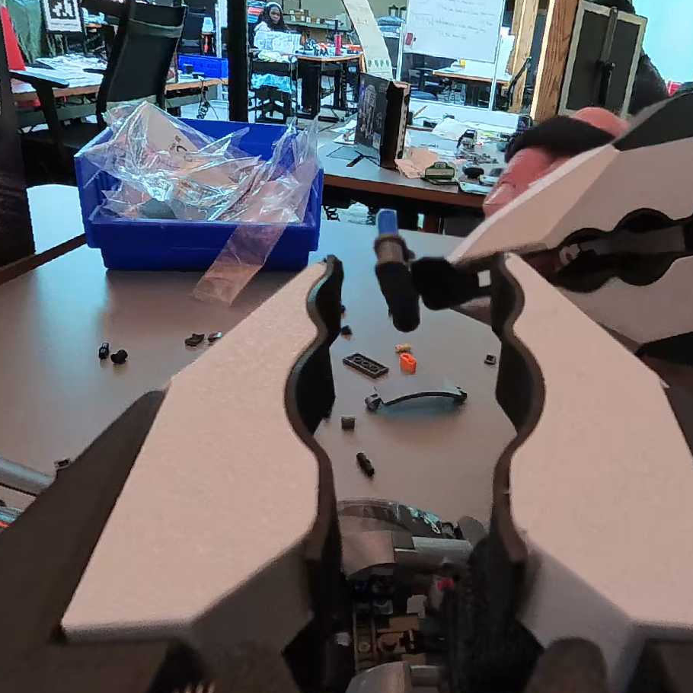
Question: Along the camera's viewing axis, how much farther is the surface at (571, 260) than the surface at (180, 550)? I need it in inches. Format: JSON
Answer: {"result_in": 4.9}

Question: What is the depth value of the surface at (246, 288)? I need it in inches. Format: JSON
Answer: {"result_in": 23.0}

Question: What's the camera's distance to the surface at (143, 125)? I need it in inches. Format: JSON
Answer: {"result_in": 24.9}

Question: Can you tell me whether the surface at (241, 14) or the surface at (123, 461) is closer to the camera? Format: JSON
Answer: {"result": "surface at (123, 461)"}

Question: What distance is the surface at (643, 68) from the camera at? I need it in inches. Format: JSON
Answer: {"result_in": 74.0}

